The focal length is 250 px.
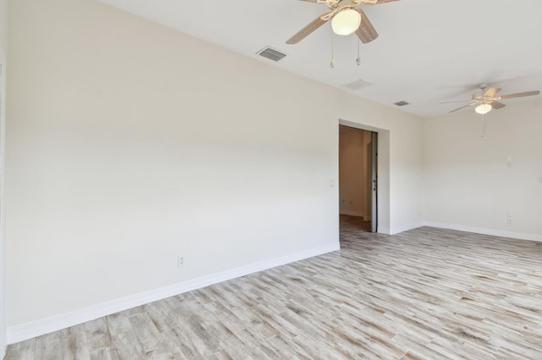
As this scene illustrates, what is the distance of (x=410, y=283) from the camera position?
3086 mm

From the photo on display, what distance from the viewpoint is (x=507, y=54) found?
10.6 ft

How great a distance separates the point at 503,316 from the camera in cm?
234

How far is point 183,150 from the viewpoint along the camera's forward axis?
2.91 meters

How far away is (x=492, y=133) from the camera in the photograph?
5672 mm

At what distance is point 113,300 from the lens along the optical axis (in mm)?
2489

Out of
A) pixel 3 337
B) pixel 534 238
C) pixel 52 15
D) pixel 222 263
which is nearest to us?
pixel 3 337

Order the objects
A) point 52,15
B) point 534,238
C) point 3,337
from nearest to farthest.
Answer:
point 3,337
point 52,15
point 534,238

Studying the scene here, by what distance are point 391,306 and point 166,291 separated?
2.36 meters

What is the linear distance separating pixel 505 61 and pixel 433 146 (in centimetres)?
341

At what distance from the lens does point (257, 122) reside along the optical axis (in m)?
3.54

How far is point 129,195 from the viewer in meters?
2.57

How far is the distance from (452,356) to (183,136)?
10.2 feet

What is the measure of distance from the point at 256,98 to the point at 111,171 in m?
2.00

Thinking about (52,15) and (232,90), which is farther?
(232,90)

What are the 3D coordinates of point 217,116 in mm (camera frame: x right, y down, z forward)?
(-660, -787, 3165)

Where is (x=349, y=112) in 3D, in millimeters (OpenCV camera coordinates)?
(1488, -1277, 4791)

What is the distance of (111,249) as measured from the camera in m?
2.49

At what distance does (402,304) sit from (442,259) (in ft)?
6.40

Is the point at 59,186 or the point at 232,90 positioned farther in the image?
the point at 232,90

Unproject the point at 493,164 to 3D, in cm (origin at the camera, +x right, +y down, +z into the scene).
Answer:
(506, -34, 567)

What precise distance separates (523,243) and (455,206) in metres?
1.51

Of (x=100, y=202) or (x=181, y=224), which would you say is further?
(x=181, y=224)
